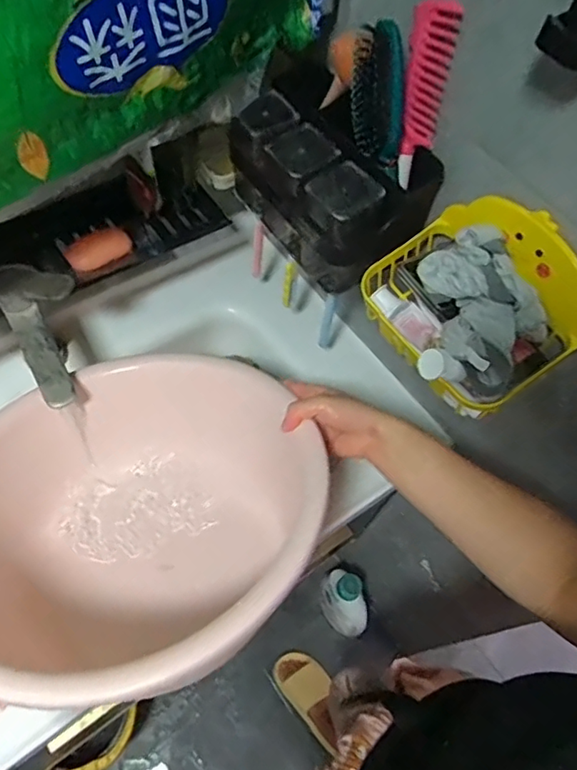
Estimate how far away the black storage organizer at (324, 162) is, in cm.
60.6
